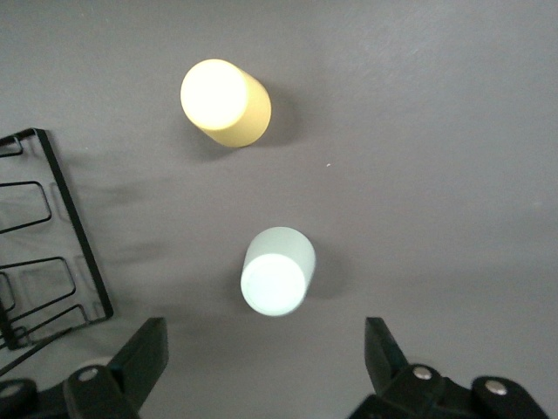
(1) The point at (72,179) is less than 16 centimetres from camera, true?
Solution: No
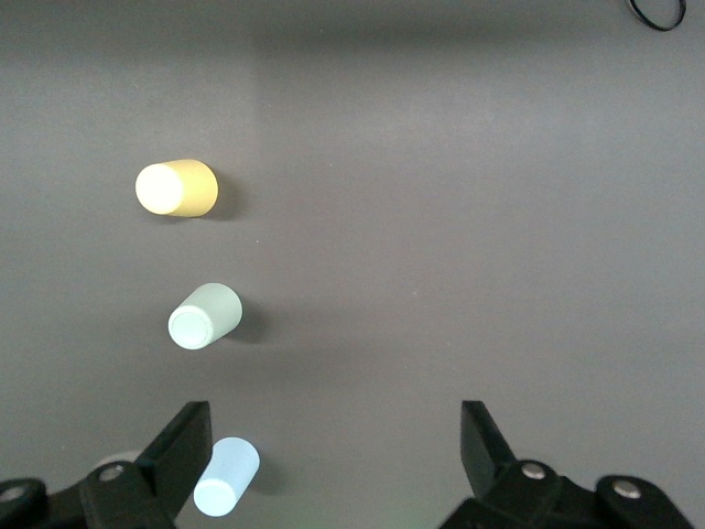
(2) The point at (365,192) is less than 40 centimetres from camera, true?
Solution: No
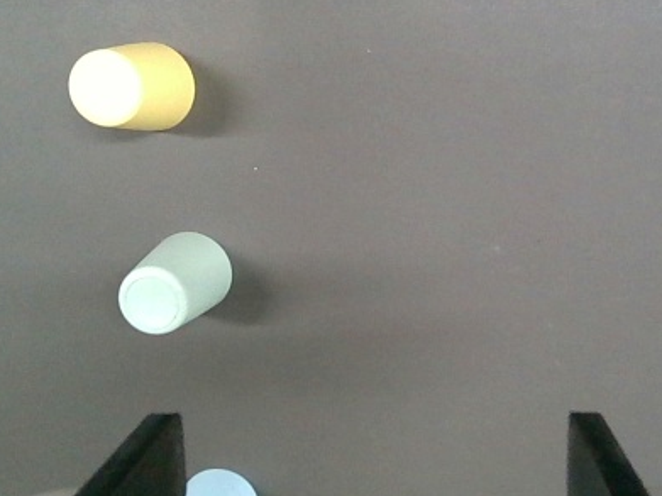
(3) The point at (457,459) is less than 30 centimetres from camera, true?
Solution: No
